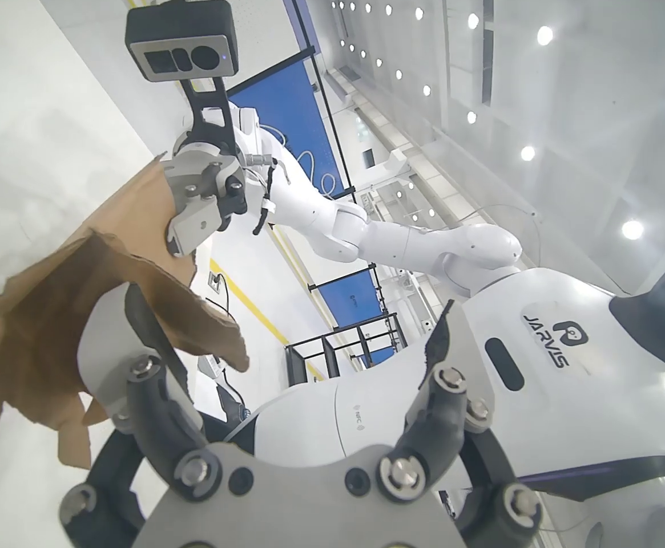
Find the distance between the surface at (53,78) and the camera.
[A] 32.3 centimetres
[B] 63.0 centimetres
A
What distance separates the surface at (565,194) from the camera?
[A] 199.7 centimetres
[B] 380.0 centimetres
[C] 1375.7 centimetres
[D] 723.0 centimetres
B
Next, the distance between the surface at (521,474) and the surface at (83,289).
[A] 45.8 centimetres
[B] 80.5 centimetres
A
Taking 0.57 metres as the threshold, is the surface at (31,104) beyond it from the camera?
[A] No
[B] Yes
A
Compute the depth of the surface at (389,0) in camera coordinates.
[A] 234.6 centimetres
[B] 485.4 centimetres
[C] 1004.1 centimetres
B
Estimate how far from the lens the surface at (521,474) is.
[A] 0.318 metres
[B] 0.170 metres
A
